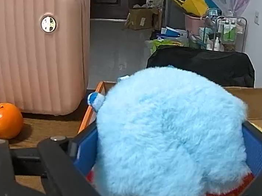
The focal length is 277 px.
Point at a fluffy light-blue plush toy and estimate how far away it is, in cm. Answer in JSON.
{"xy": [170, 131], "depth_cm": 12.4}
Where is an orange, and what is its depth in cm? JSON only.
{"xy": [4, 120], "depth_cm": 36.3}
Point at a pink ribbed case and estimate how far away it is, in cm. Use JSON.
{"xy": [12, 47], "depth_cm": 39.7}
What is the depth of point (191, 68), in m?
1.270
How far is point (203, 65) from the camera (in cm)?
126.0
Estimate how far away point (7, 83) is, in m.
0.415
